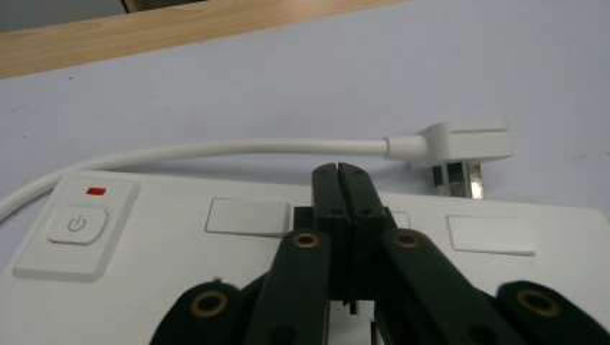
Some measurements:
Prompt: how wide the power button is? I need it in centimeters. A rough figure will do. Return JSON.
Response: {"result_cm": 2}

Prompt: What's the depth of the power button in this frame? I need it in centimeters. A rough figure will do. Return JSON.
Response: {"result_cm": 11}

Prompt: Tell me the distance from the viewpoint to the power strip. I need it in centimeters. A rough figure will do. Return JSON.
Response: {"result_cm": 11}

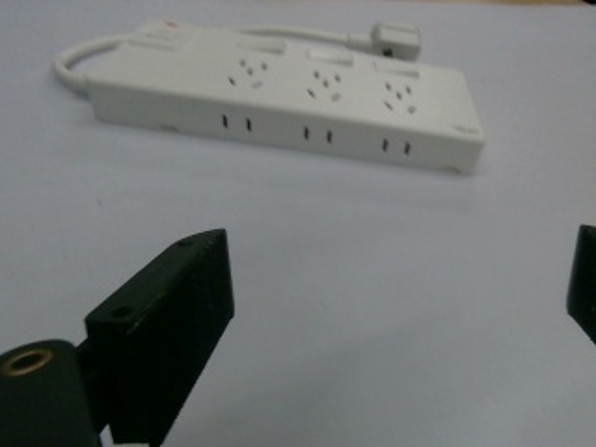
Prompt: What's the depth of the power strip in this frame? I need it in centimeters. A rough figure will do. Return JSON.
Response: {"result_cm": 22}

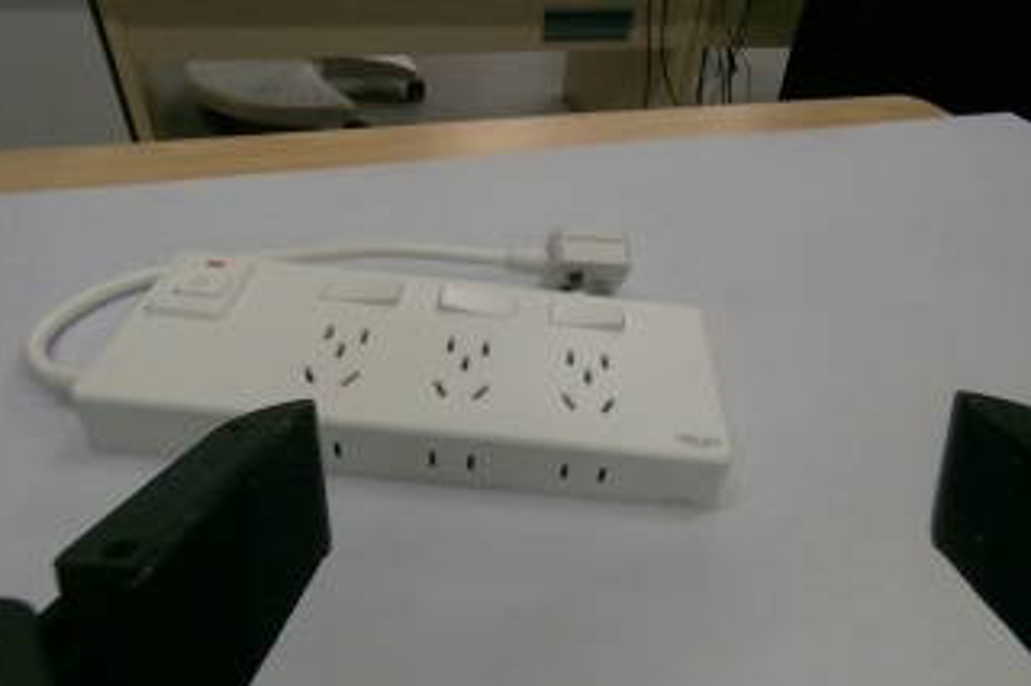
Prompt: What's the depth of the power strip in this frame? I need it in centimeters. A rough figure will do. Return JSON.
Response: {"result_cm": 24}

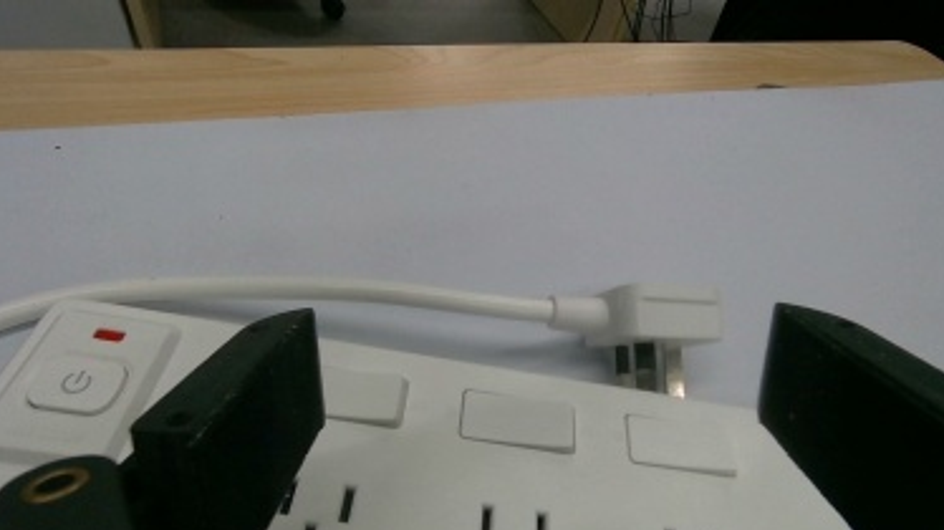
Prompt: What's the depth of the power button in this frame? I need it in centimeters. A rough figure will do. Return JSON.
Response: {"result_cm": 12}

